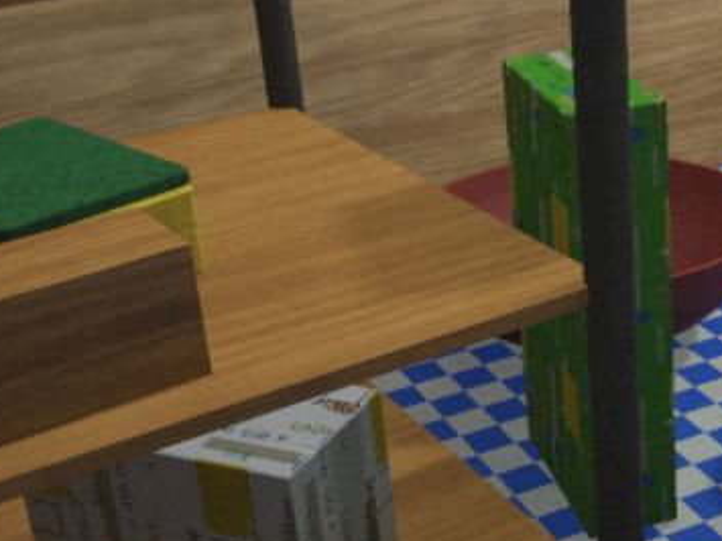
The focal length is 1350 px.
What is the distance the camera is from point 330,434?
49.7 centimetres

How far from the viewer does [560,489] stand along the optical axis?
0.58 m

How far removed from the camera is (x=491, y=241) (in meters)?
0.49

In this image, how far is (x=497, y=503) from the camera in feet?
1.87

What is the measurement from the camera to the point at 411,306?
0.45 m

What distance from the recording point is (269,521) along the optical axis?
487 mm

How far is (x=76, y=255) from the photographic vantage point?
0.41 m

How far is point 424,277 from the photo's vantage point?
18.49 inches

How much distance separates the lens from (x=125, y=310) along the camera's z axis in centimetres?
40.0
